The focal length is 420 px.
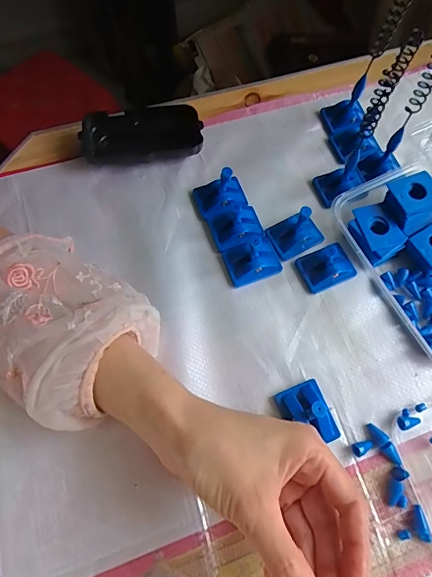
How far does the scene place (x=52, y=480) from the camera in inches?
12.17

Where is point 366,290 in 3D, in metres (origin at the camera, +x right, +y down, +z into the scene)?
(0.130, -0.001, 0.360)

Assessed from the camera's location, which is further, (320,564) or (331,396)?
(331,396)

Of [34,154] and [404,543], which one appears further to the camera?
[34,154]

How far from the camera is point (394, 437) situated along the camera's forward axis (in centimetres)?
32.0

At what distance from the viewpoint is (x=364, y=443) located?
0.31 metres

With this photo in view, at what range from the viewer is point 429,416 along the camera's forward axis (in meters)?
0.32

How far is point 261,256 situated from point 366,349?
11.3 centimetres

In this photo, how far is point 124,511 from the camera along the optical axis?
0.995 ft

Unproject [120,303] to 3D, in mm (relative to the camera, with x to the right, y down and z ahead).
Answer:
(-63, 8, 284)

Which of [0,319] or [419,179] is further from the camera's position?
[419,179]

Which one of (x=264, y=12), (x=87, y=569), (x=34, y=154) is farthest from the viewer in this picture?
(x=264, y=12)

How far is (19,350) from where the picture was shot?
25.7 centimetres

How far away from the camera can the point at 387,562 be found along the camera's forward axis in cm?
29.5

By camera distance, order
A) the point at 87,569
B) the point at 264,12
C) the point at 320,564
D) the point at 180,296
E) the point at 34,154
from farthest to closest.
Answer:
the point at 264,12
the point at 34,154
the point at 180,296
the point at 87,569
the point at 320,564

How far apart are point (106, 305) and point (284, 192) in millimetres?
202

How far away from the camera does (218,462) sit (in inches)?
9.78

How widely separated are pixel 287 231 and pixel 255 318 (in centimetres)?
8.1

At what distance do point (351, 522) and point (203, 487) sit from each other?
85 mm

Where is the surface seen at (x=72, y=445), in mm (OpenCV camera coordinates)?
(-101, 108, 313)

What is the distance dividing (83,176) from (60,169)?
0.077 ft

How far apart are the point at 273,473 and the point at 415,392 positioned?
14.5 centimetres

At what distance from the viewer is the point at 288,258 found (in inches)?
14.42
